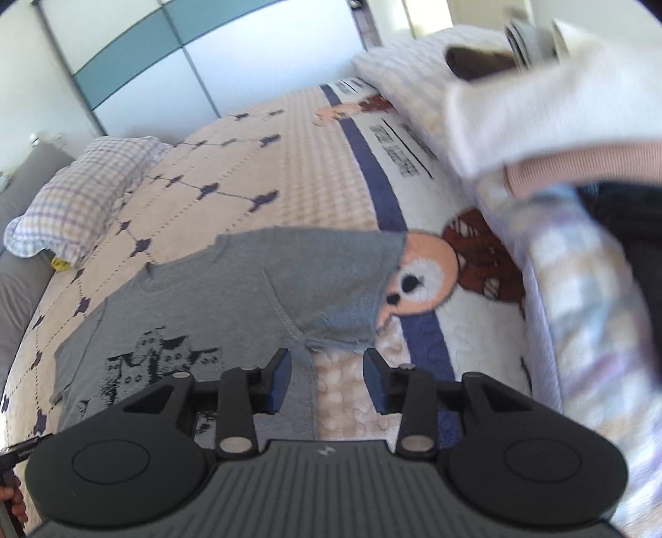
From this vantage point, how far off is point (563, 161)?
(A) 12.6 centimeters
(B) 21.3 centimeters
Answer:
A
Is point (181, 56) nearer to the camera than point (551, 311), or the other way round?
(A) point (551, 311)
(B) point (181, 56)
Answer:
A
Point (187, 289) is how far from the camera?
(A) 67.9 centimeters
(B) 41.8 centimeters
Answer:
B
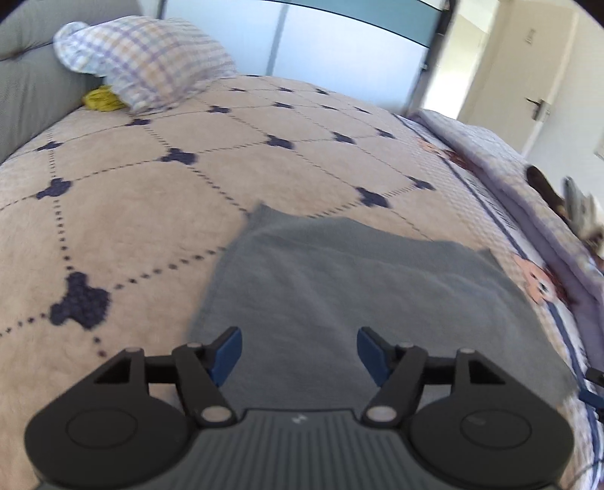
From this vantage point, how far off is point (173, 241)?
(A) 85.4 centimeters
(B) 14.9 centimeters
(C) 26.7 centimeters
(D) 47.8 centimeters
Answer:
C
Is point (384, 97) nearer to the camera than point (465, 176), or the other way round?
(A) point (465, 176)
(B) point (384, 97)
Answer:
A
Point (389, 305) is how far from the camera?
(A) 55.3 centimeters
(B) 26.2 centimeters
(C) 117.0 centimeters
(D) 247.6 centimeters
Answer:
B
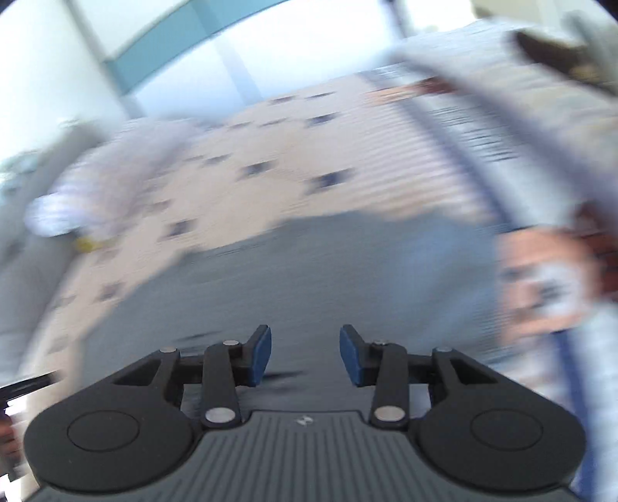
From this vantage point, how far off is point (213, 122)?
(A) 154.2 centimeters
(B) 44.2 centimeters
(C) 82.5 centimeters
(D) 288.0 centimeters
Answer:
A
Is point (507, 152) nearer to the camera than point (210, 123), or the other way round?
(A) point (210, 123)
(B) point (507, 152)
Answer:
B
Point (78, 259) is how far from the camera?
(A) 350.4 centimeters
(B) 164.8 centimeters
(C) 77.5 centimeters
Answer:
C
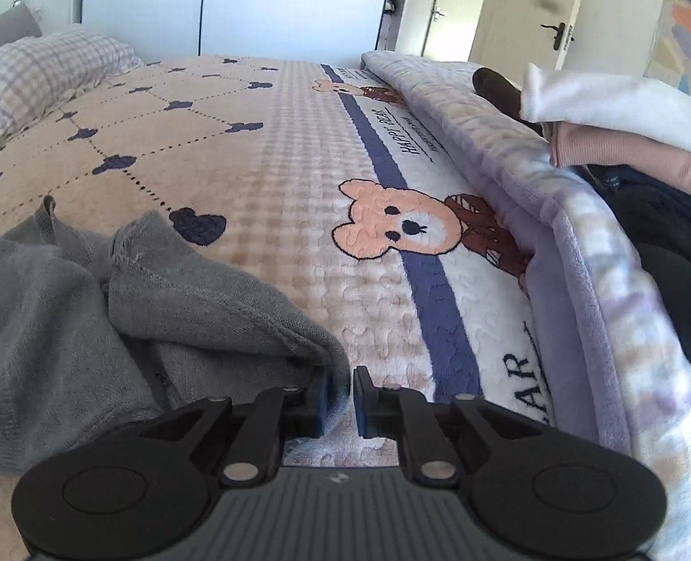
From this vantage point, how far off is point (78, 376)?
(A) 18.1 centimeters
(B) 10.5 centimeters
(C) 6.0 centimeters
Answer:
B
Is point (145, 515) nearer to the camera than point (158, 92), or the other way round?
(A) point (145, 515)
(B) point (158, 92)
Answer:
A
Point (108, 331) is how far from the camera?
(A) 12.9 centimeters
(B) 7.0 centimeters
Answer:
A
